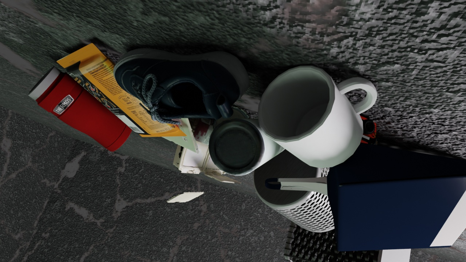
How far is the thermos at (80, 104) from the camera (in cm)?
71.9
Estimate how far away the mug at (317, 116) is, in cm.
38.1
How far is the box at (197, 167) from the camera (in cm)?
77.7
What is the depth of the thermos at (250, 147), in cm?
47.9
